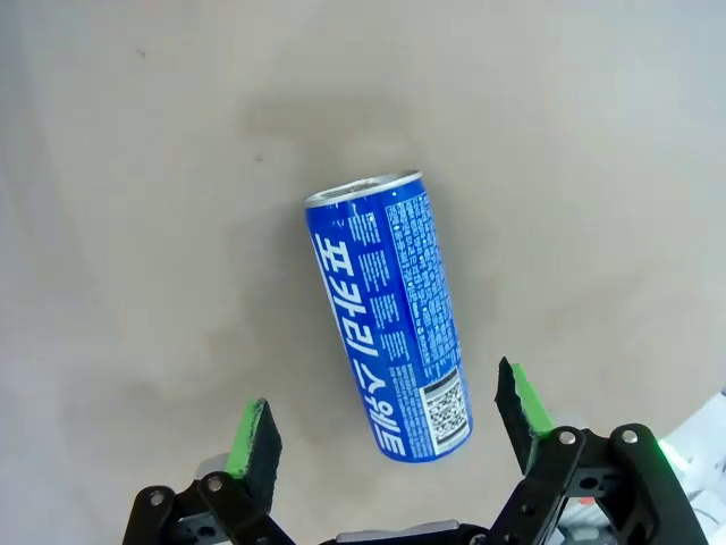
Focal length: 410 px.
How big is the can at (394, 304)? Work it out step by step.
Real size ~ 13.6 cm
Edges: (359, 181), (438, 458)
Size in the image = sqrt((438 - 359)**2 + (458 - 181)**2) = 288 px
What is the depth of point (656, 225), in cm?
23.3
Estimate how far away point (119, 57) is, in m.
0.156
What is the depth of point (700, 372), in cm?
28.8
